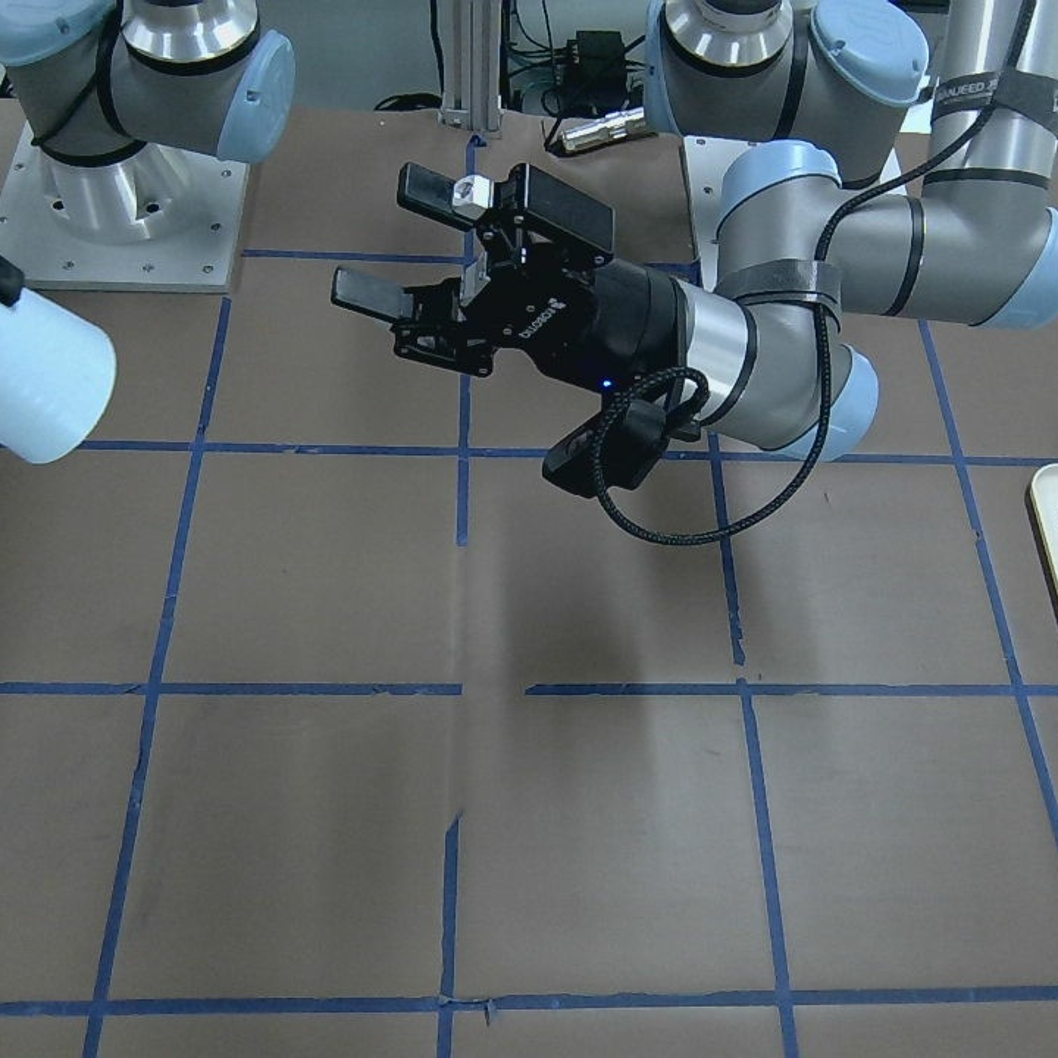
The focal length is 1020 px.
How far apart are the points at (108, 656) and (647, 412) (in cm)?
56.1
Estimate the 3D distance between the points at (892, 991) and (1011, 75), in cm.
62.4
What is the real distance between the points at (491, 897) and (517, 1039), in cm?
9.9
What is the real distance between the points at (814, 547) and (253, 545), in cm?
50.9
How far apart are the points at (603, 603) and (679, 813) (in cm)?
19.3
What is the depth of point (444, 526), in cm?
93.1
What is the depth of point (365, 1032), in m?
0.72
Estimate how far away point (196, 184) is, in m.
1.11
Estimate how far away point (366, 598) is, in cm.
89.1
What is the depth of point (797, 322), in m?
0.60
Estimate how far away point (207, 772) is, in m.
0.81
